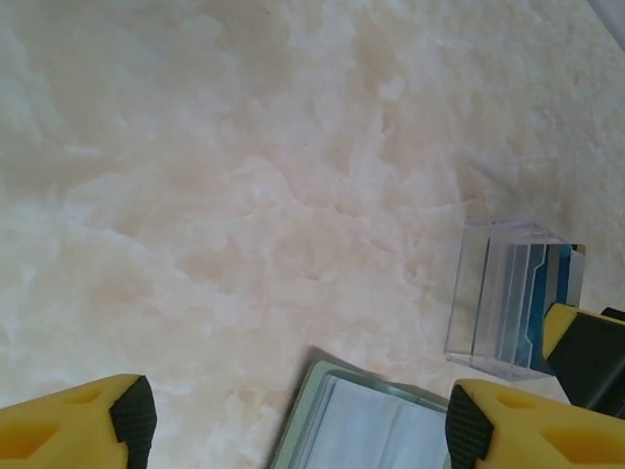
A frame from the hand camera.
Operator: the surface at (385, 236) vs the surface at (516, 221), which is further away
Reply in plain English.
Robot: Out of the surface at (385, 236) and the surface at (516, 221), the one further from the camera is the surface at (516, 221).
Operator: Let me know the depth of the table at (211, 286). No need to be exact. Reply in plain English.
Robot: In this image, the depth of the table at (211, 286) is roughly 231 mm.
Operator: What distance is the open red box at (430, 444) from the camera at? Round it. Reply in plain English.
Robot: I can't tell, because I don't see any open red box.
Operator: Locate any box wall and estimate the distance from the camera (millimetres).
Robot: (502, 299), 390 mm
